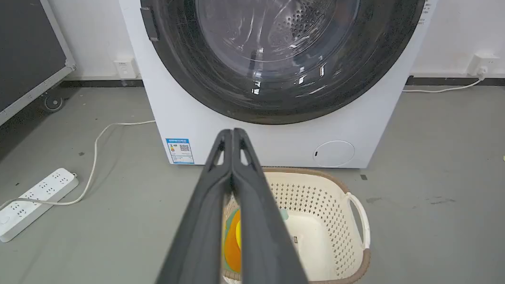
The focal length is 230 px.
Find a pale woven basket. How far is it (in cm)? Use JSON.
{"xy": [315, 197], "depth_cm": 56.9}
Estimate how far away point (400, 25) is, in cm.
38.9
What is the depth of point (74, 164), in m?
0.82
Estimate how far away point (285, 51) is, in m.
0.52
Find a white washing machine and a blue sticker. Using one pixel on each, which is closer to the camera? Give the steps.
White washing machine: at (277, 39), depth: about 51.2 cm
Blue sticker: at (178, 145), depth: about 68.3 cm
Comparison: 51.2 < 68.3
Answer: white washing machine
